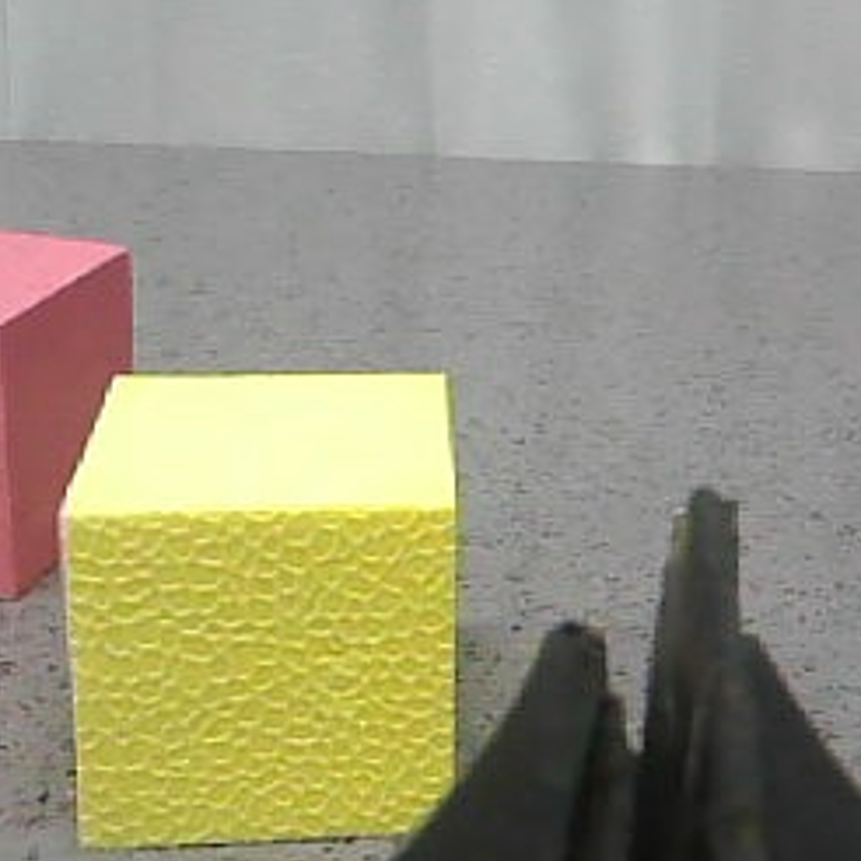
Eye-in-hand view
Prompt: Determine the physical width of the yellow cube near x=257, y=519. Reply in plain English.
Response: roughly 5.9 cm

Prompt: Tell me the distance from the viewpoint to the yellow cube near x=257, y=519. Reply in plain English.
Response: Depth: 26.4 cm.

